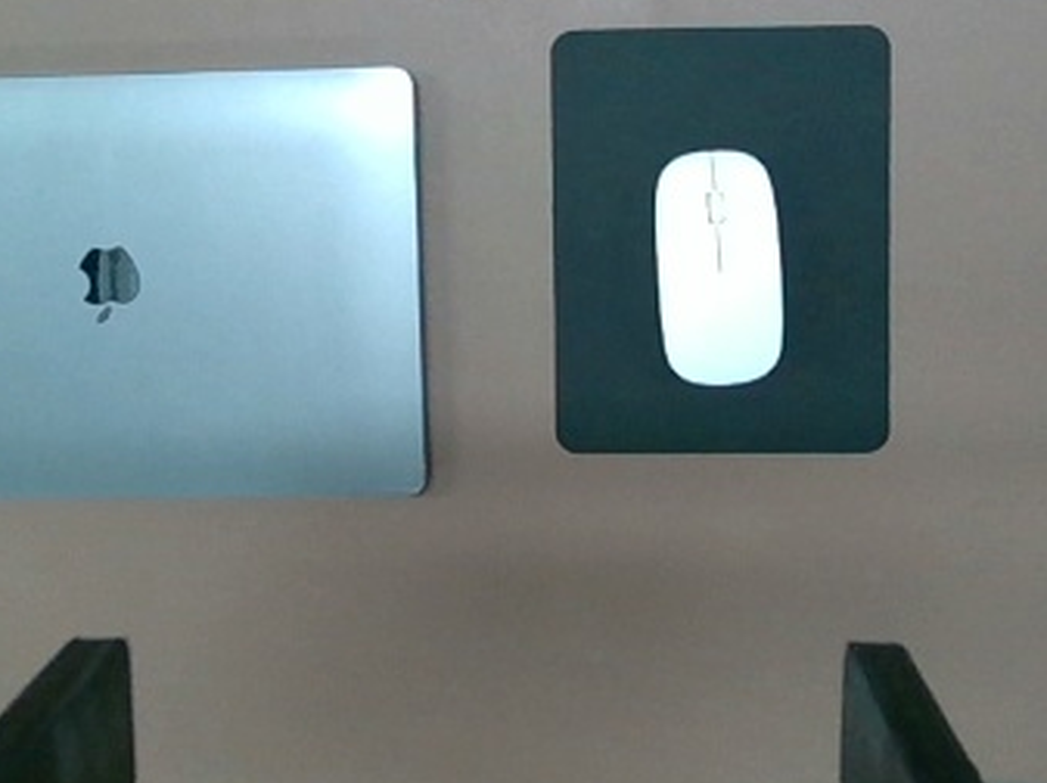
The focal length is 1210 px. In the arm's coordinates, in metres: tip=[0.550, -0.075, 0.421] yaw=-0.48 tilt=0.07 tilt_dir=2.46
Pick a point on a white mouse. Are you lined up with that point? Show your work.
White mouse: pixel (719, 250)
Going straight down, the gripper lands at: (603, 277)
Gap right in the image ≈ 0.055 m
Gap up in the image ≈ 0.013 m
Image right, in the arm's axes = (cos(yaw), sin(yaw)) = (cos(-0.48), sin(-0.48)) = (0.887, -0.462)
Image up, in the arm's axes = (-sin(yaw), cos(yaw)) = (0.462, 0.887)
Move = gap right · image right + gap up · image up = 0.055 · (0.887, -0.462) + 0.013 · (0.462, 0.887) = (0.055, -0.014) m
Target = tip + move = (0.550, -0.075) + (0.055, -0.014) = (0.605, -0.089) m
Length of the move = √(0.055² + (-0.014)²) = 0.057 m
Lined up (within 0.02 m)? 0.057 ≥ 0.02, so no
